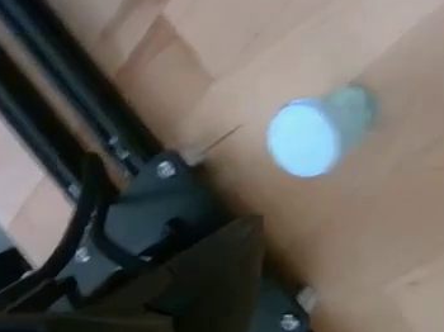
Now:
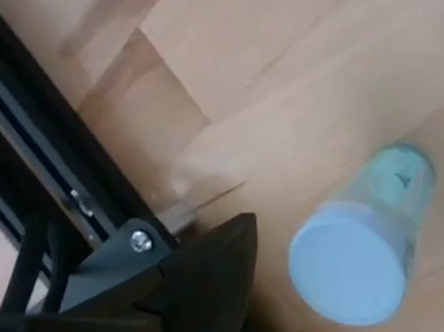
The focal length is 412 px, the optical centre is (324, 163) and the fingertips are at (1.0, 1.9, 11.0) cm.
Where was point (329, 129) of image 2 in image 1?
[301, 79]
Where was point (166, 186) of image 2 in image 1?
[183, 134]
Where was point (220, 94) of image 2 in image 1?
[222, 58]
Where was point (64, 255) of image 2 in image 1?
[103, 196]
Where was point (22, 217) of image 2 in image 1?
[73, 170]
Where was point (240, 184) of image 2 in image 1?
[237, 127]
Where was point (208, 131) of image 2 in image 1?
[213, 87]
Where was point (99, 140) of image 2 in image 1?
[130, 101]
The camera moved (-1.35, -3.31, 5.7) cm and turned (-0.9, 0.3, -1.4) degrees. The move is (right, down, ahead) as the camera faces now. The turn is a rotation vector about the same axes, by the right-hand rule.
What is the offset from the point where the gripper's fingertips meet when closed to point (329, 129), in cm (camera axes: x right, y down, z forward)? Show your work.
In image 1: (301, 79)
Lens distortion: small
With the camera's turn undone = (301, 79) rotated by (0.9, -0.3, 1.4) degrees = (301, 72)
Disparity in y = 72 - 129 = -57 px
Pixels from centre = 72 - 163 = -91 px
Depth = (focal length * move down - pixels from centre * move ahead) / disparity = (412 * (-3.31) - (-91) * 5.7) / (-57) = (-1363.72 - (-518.7)) / (-57) = -845.02 / (-57) = 14.8 cm
Right of the camera = (x - centre x) * depth / focal length = (329 - 324) * 14.8 / 412 = 0.2 cm
Down from the camera = (y - centre y) * depth / focal length = (129 - 163) * 14.8 / 412 = -1.2 cm
From the fingertips = (right, down, depth) - fingertips = (0.2, -1.2, 14.8) - (1.0, 1.9, 11.0) = (-0.8, -3.1, 3.8) cm
Between the fingers? no
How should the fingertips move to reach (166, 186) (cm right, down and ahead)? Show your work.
In image 1: (183, 134)
Lens distortion: small
With the camera's turn undone = (183, 134) rotated by (0.9, -0.3, 1.4) degrees = (181, 124)
Disparity in y = 124 - 186 = -62 px
Pixels from centre = 124 - 163 = -39 px
Depth = (focal length * move down - pixels from centre * move ahead) / disparity = (412 * (-3.31) - (-39) * 5.7) / (-62) = (-1363.72 - (-222.3)) / (-62) = -1141.42 / (-62) = 18.4 cm
Right of the camera = (x - centre x) * depth / focal length = (166 - 324) * 18.4 / 412 = -7.1 cm
Down from the camera = (y - centre y) * depth / focal length = (186 - 163) * 18.4 / 412 = 1.0 cm
From the fingertips = (right, down, depth) - fingertips = (-7.1, 1.0, 18.4) - (1.0, 1.9, 11.0) = (-8.1, -0.9, 7.4) cm
Between the fingers? no
